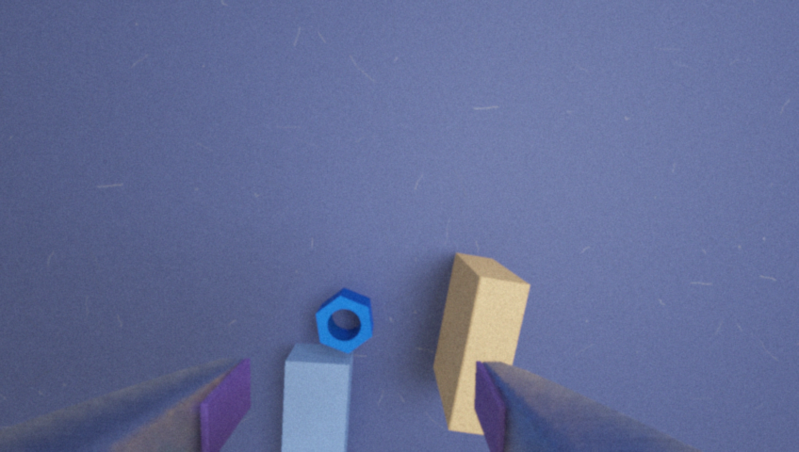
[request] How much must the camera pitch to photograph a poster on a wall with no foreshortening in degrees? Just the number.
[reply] 83
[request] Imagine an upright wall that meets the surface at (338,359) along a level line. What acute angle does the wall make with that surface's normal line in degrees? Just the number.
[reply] 89
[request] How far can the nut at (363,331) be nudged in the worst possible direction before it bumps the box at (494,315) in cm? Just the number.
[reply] 5.4
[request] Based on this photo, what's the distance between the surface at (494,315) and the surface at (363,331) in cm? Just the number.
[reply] 9.9
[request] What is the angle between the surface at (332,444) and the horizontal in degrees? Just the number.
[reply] 0
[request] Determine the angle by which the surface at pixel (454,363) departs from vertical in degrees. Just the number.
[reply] 0
